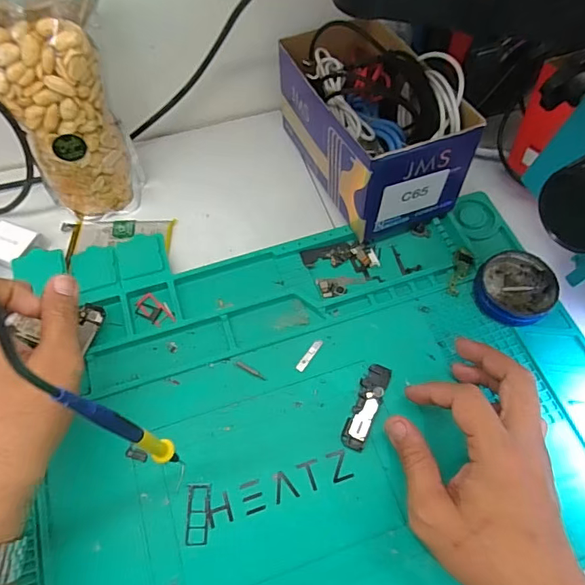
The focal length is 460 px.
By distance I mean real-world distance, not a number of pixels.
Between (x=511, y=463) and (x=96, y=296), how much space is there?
32.2 cm

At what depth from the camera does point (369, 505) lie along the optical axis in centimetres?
31.9

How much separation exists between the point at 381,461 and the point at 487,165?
31.6 cm

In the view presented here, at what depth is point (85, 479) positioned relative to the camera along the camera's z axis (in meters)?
0.323

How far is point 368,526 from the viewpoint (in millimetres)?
313

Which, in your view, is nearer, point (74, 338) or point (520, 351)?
point (74, 338)

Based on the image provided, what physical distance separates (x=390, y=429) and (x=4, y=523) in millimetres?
234

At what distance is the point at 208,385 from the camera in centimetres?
35.8

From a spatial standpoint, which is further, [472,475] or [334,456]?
[334,456]

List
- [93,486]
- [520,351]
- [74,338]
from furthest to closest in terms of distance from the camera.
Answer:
[520,351] > [93,486] > [74,338]

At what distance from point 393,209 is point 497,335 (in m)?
0.135

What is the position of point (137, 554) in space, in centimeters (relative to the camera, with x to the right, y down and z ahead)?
(-10.2, 17.3, 30.4)

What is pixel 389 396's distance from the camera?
14.01 inches

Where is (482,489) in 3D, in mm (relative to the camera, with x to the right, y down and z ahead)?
(109, 112, 263)

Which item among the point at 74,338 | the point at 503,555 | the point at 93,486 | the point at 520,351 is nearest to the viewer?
the point at 503,555

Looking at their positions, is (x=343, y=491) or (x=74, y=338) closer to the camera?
(x=74, y=338)

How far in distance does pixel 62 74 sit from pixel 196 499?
1.016 ft

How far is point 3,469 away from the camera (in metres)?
0.241

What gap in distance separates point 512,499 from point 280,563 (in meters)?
0.151

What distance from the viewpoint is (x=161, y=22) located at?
0.407 metres

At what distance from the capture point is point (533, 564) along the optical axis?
249 millimetres

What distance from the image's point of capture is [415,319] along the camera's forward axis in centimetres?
38.7

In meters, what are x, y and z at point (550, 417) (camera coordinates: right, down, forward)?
(0.195, 0.094, 0.349)
